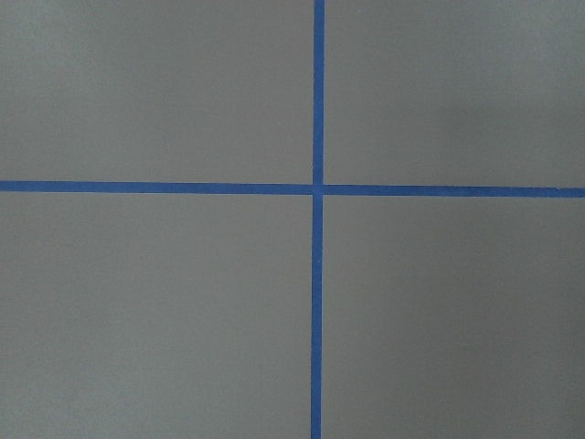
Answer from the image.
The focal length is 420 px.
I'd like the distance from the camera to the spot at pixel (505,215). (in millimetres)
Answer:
408mm.
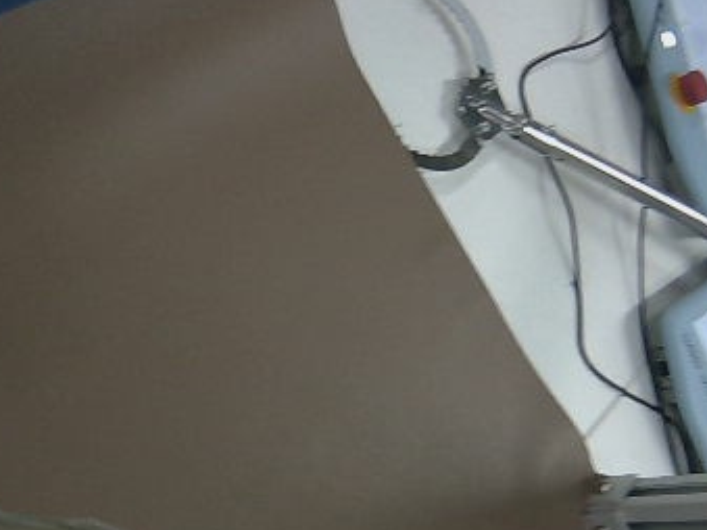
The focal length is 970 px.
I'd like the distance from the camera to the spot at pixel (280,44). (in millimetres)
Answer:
499mm.
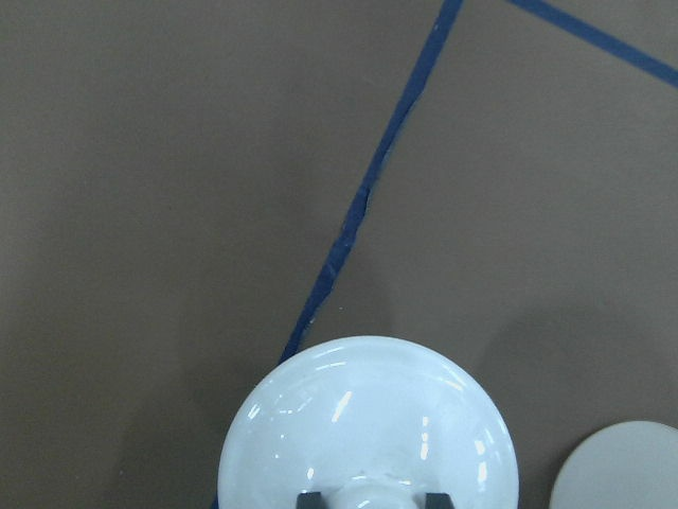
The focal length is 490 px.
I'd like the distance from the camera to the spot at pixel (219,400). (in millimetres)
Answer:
264mm.
